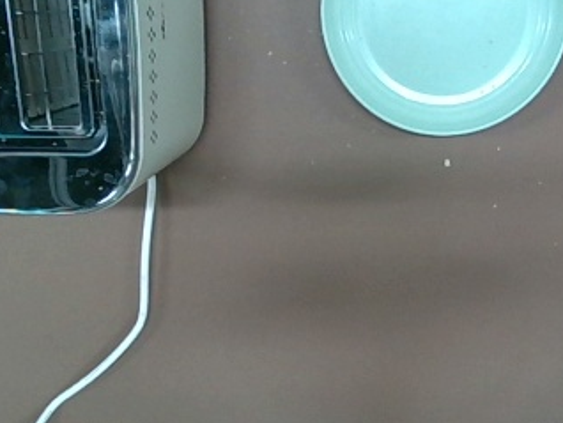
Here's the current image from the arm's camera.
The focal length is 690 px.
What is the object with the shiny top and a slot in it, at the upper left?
It is a toaster.
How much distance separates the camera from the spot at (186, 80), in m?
0.527 m
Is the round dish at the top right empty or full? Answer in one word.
Empty
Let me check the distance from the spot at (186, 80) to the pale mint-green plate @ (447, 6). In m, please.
0.217 m
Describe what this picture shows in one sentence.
A toaster with a white cord and a pale green plate sit on a brown surface scattered with a few crumbs.
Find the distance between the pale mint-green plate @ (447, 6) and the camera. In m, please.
0.542 m
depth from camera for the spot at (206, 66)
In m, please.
0.591 m
